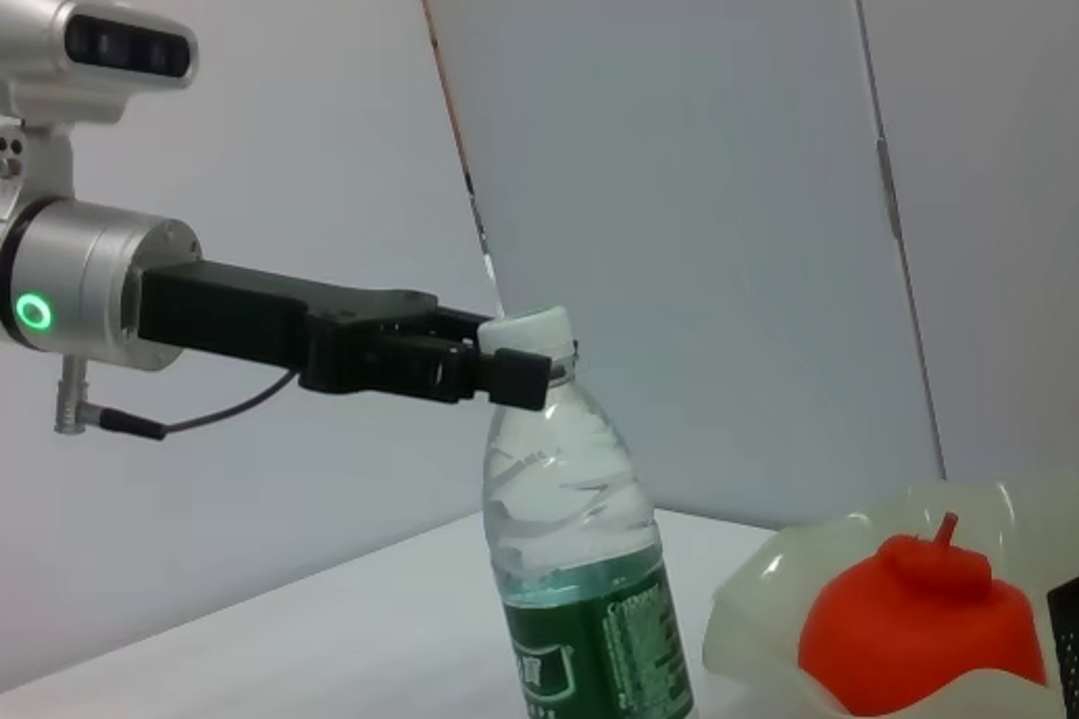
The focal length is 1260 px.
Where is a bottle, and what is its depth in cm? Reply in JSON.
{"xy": [571, 522], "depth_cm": 42.3}
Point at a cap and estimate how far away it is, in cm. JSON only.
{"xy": [542, 332], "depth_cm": 42.9}
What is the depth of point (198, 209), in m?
0.843
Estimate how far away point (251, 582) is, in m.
0.867
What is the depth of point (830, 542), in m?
0.556
